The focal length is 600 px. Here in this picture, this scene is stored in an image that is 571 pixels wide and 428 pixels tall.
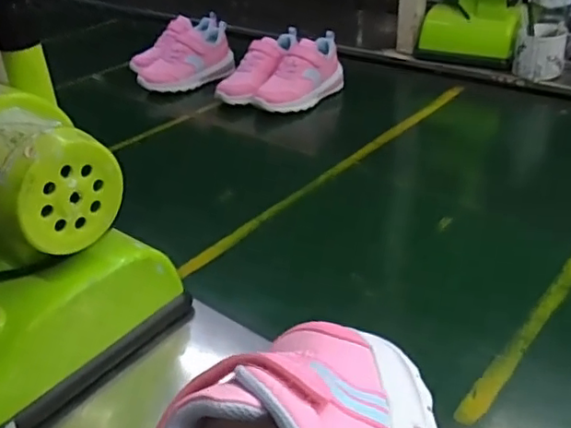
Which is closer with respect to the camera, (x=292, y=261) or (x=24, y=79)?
(x=24, y=79)

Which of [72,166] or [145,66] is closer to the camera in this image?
[72,166]

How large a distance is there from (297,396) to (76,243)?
33.6 centimetres

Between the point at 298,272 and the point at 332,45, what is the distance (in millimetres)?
529

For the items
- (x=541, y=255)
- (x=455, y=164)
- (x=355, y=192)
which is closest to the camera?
(x=355, y=192)

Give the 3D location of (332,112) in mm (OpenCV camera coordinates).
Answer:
(89, -192, 1135)

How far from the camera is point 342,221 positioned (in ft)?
2.568

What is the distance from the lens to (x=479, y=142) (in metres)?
1.107

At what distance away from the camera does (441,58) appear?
1.162 meters

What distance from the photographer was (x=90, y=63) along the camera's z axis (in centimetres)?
171.6

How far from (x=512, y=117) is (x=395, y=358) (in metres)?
0.887

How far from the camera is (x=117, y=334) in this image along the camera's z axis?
20.80 inches

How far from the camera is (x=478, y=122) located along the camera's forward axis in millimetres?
1105

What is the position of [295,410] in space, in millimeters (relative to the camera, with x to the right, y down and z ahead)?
(3, 67, 205)

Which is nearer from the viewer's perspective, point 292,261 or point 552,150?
point 292,261

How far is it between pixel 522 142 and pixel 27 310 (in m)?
0.873

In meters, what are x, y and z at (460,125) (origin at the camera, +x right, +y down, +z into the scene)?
(0.331, -0.166, 1.123)

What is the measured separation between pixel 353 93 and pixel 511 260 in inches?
18.41

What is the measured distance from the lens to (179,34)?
118.1 centimetres

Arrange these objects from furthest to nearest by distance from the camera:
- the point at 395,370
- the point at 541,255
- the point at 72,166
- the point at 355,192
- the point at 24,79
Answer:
the point at 541,255 → the point at 355,192 → the point at 24,79 → the point at 72,166 → the point at 395,370

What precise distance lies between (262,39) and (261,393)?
0.984 meters

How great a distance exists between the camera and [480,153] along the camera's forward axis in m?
1.106

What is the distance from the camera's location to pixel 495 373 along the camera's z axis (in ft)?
1.788
